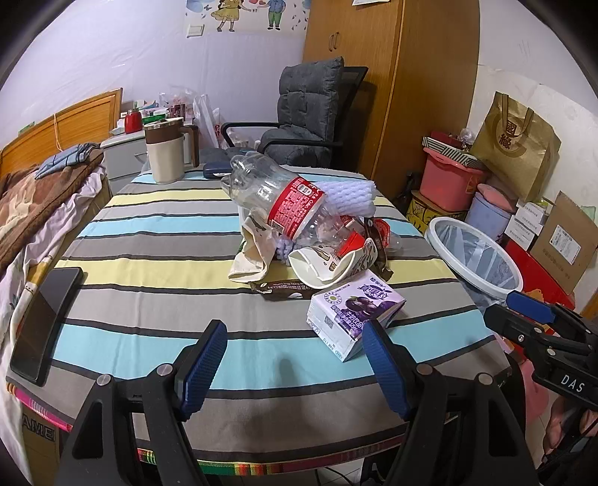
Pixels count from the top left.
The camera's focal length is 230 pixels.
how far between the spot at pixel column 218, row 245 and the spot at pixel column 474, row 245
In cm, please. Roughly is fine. 54 cm
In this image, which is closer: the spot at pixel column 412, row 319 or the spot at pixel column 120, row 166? the spot at pixel column 412, row 319
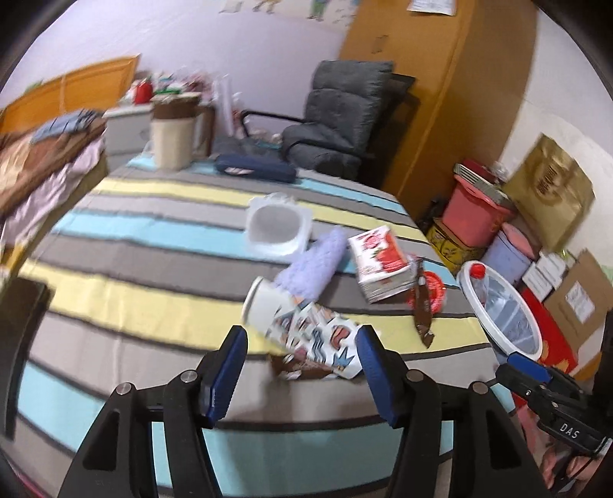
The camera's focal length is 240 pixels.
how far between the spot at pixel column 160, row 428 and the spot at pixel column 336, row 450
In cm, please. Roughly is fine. 11 cm
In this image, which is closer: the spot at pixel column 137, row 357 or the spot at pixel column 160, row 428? the spot at pixel column 160, row 428
